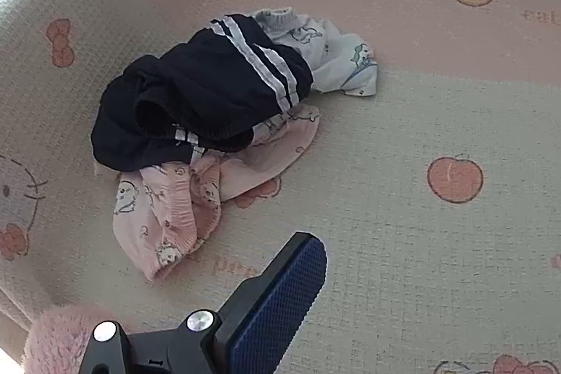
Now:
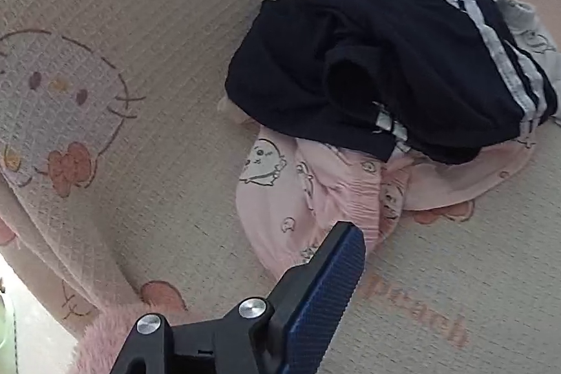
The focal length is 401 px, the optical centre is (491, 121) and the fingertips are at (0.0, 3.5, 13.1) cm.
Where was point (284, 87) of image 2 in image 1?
[124, 138]
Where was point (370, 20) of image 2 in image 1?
[158, 68]
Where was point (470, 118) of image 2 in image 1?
[233, 111]
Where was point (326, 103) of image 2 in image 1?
[148, 138]
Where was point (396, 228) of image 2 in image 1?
[222, 216]
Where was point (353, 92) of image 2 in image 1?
[157, 122]
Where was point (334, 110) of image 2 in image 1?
[154, 140]
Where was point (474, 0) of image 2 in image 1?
[237, 23]
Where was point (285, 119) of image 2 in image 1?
[131, 160]
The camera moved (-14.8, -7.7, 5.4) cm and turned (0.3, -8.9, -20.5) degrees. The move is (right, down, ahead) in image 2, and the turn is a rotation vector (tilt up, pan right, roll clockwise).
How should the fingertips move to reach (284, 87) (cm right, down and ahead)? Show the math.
Same point in image 1: (124, 138)
Lens distortion: too large to triangulate
Depth: about 26.4 cm
Right of the camera: about -15.1 cm
Down from the camera: about -2.5 cm
Offset = (right, down, depth) - fingertips = (-15.1, -2.5, 26.4) - (0.0, 3.5, 13.1) = (-15.1, -6.0, 13.3) cm
Between the fingers? no
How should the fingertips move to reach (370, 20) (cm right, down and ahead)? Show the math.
Same point in image 1: (158, 68)
Lens distortion: too large to triangulate
Depth: about 26.8 cm
Right of the camera: about -8.6 cm
Down from the camera: about -7.1 cm
Offset = (right, down, depth) - fingertips = (-8.6, -7.1, 26.8) - (0.0, 3.5, 13.1) = (-8.6, -10.6, 13.7) cm
Between the fingers? no
